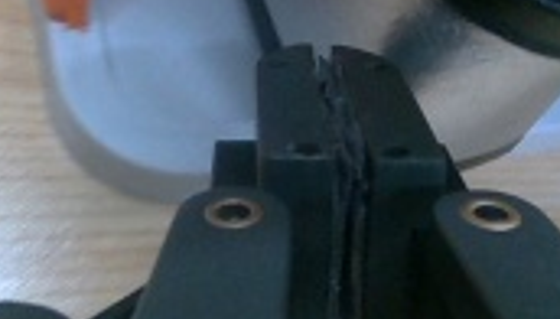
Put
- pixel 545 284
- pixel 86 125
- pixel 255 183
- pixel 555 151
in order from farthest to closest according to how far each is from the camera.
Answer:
pixel 555 151 → pixel 86 125 → pixel 255 183 → pixel 545 284

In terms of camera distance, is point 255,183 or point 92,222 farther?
point 92,222

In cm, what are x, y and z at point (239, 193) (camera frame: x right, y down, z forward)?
(-0.5, 0.4, 8.0)

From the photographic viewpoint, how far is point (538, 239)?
2.83 inches

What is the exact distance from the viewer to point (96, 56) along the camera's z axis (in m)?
0.121

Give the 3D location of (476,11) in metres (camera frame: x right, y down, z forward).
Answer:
(0.029, -0.022, 0.102)

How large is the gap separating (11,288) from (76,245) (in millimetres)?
12

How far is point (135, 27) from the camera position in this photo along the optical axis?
128 mm

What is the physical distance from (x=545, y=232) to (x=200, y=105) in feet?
0.227

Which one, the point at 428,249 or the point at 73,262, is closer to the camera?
the point at 428,249

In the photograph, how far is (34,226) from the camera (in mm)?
117

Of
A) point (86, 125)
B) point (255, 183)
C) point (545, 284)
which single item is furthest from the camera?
point (86, 125)

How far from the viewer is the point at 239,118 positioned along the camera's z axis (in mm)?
128

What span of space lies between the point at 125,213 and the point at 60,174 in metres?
0.013

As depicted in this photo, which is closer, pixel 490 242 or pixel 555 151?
pixel 490 242

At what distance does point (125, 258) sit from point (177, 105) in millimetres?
28

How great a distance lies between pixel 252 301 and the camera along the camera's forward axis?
64 mm

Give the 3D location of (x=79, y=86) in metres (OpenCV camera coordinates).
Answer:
(-0.034, -0.012, 0.118)

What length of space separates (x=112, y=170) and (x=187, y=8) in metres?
0.036

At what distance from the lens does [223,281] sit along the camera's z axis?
0.066 m

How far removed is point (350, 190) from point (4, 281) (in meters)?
0.060

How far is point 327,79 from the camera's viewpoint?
0.102m

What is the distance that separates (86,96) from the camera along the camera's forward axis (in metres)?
0.118
